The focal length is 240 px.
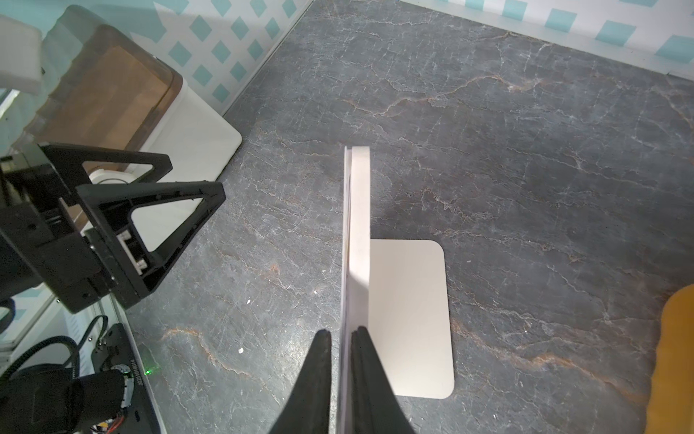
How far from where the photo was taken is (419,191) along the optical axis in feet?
1.030

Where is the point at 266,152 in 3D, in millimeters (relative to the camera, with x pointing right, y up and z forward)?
(-131, 95, 425)

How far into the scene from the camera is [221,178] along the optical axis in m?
0.445

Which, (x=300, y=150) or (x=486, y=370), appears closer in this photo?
(x=486, y=370)

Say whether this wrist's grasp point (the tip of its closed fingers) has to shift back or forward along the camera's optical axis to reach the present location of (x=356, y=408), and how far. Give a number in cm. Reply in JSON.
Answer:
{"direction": "back", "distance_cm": 2.8}

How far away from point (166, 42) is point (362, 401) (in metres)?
0.588

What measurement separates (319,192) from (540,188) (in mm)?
271

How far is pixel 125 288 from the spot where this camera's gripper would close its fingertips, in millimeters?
135

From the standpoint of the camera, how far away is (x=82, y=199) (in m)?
0.122

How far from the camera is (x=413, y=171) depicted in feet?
1.062

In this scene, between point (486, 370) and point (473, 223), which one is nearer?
point (486, 370)

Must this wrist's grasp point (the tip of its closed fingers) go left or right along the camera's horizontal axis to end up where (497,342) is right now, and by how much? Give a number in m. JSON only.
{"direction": "right", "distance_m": 0.157}

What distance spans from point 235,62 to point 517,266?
0.615 m

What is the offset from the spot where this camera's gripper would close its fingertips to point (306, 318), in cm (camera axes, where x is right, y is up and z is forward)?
(-4.6, -8.2, 22.3)

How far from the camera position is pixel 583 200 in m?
0.253

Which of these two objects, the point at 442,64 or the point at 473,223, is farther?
the point at 442,64

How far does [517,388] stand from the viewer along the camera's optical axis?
0.754ft

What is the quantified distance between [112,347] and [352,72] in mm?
591

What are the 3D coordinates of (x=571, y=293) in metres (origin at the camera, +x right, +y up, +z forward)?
(0.224, -0.076, 0.236)

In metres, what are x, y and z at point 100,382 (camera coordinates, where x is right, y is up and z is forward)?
(-0.344, -0.230, 0.347)

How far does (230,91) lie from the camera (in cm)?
55.7

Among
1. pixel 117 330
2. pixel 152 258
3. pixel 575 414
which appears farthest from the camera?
pixel 117 330

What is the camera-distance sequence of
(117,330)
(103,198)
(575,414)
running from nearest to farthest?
(103,198) < (575,414) < (117,330)

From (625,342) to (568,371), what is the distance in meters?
0.052

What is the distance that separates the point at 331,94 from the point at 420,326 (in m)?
0.348

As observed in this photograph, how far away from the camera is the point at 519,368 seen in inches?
9.19

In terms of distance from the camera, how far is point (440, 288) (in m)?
0.270
